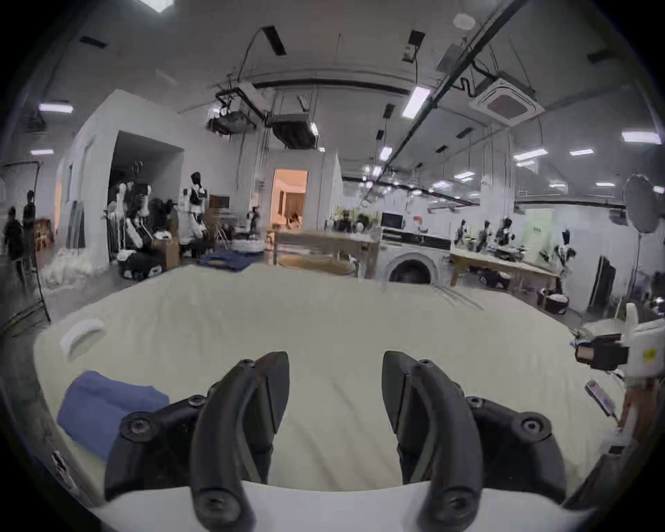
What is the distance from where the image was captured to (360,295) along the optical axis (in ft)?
2.590

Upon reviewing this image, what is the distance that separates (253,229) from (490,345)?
12.760ft

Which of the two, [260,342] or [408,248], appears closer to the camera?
[260,342]

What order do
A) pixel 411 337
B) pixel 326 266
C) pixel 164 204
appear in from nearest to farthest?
1. pixel 411 337
2. pixel 326 266
3. pixel 164 204

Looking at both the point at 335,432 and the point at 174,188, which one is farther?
the point at 174,188

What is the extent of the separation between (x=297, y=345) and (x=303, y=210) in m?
6.152

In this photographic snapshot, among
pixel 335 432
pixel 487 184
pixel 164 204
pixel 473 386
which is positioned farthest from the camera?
pixel 487 184

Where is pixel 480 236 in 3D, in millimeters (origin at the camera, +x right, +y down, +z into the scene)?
(4129, -836, 4482)

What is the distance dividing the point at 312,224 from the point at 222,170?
3321mm

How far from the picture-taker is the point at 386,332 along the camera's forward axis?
515 millimetres

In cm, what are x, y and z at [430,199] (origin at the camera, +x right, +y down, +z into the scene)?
(422.2, -291.5, 756.9)

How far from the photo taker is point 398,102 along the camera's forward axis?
4.903m

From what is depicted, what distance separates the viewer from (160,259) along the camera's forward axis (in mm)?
1989

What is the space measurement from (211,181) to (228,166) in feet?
3.087

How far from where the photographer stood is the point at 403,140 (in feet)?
17.137

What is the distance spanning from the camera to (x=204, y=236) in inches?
120.57

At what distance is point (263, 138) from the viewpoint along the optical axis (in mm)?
5244

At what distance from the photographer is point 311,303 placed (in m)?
0.651

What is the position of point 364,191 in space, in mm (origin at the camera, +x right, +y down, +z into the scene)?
(1396, -3290, 8113)

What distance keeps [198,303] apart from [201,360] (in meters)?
0.256

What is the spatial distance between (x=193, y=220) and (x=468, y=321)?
392.1 cm

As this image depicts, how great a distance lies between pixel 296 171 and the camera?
593.8cm

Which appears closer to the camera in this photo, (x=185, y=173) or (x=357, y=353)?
(x=357, y=353)
